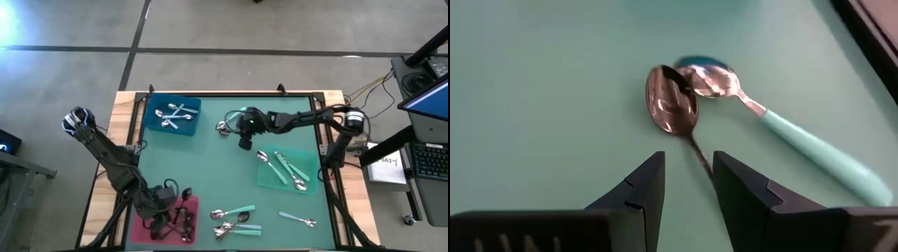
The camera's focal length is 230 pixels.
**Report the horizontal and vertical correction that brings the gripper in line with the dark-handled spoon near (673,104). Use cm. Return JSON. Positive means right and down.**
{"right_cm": -1.1, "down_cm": -1.1}

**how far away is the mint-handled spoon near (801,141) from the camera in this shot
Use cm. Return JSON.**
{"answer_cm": 17.4}

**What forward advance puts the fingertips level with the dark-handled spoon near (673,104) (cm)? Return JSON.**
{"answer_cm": 6.5}

